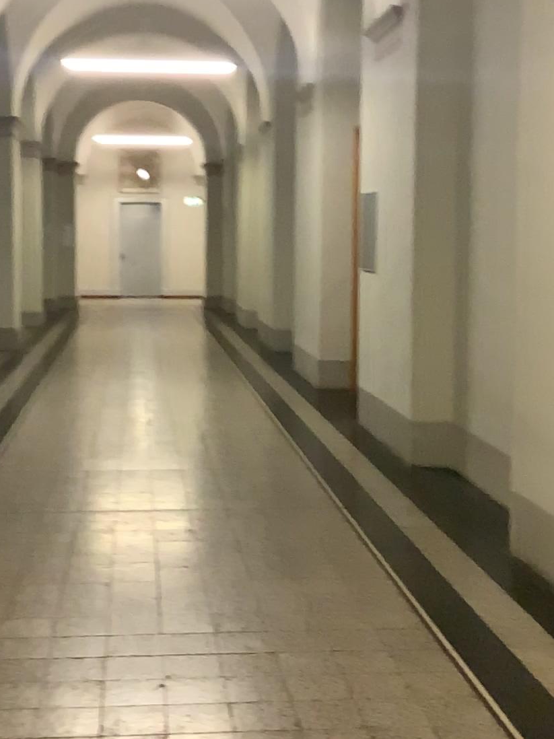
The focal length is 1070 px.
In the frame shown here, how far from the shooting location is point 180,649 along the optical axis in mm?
3903

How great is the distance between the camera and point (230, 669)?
373cm

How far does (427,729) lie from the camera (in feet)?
10.9

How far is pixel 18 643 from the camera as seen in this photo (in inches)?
154

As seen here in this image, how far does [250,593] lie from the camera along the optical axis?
14.8 ft

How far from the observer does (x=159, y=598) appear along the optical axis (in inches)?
174
